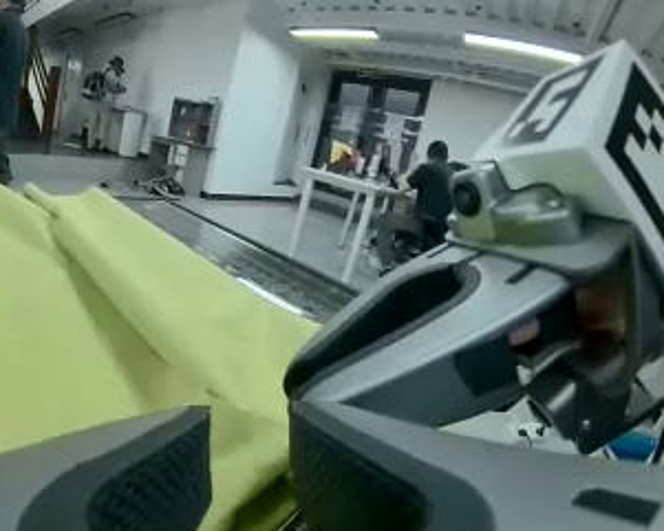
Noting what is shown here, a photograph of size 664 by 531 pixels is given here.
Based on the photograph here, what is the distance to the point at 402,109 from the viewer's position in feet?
17.195

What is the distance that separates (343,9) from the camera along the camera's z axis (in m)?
3.590

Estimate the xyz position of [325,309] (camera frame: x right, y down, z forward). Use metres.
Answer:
(-0.007, 0.054, 0.409)

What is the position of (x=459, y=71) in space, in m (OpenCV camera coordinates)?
(1.971, -2.748, 4.428)

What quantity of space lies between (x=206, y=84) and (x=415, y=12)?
2.731m

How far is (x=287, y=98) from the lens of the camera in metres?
4.695

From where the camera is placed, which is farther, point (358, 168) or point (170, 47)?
point (170, 47)

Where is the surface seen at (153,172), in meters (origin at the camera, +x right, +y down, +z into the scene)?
(-2.416, -1.292, 3.998)

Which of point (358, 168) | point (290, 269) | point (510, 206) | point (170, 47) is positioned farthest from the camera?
point (170, 47)

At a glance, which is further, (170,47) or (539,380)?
(170,47)

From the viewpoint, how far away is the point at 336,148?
263.0 centimetres

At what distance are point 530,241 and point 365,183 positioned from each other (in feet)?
7.473

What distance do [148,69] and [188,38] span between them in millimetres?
896

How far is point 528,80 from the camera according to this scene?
4150 millimetres

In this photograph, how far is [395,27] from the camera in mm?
3439

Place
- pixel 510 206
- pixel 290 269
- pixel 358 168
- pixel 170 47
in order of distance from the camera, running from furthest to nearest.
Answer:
pixel 170 47 > pixel 358 168 > pixel 290 269 > pixel 510 206

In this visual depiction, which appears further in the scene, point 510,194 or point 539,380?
point 510,194

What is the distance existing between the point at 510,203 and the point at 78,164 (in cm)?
435.2

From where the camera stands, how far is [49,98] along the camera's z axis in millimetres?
3561

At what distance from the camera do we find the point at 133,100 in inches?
166.73

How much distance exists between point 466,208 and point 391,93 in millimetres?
5885

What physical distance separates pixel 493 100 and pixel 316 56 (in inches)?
112.96

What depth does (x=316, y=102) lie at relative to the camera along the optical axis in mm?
5475
